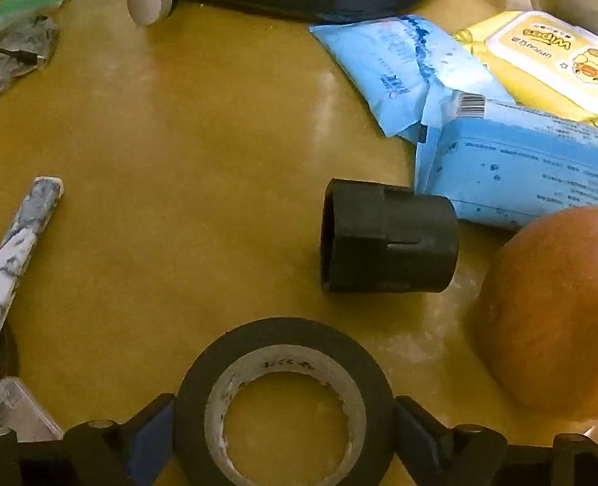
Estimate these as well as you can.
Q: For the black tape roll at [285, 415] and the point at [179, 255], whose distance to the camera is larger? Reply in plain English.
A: The point at [179, 255], I'd say.
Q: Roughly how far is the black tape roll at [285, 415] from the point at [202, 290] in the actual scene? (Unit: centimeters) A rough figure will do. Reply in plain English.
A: About 6 cm.
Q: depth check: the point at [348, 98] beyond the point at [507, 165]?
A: Yep
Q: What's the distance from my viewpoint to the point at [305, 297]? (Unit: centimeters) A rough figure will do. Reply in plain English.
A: 19 cm, roughly.
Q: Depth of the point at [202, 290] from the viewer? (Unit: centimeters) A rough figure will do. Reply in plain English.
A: 19 cm.
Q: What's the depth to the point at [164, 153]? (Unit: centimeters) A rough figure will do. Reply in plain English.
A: Roughly 23 cm from the viewpoint.
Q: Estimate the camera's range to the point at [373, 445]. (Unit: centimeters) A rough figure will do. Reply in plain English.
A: It's 13 cm away.
